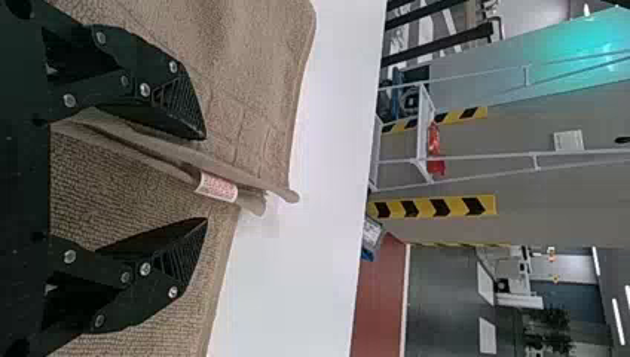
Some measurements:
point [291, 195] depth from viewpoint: 0.26 metres
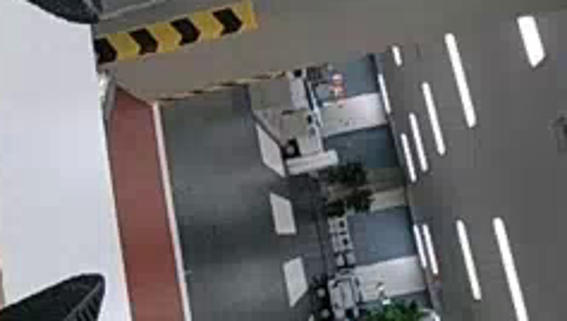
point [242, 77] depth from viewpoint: 2.91 metres
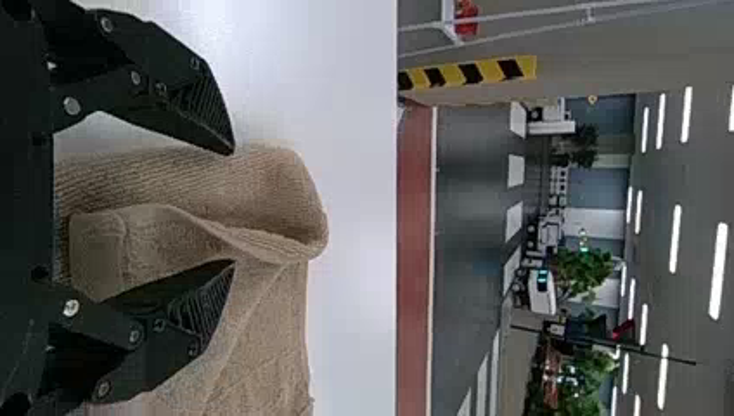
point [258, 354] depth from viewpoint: 0.26 metres
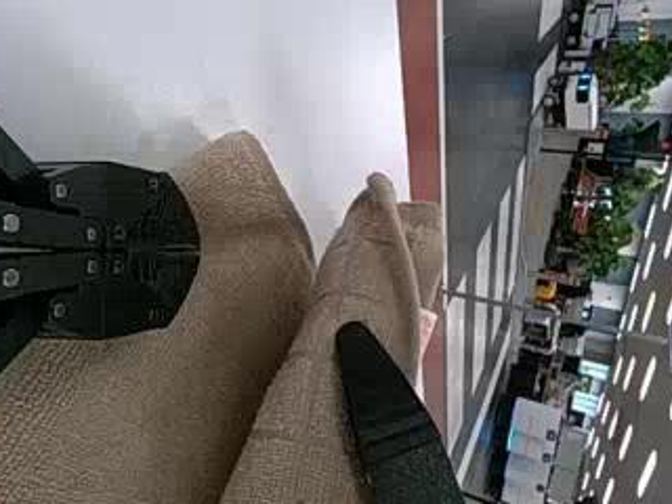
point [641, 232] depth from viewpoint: 8.21 metres
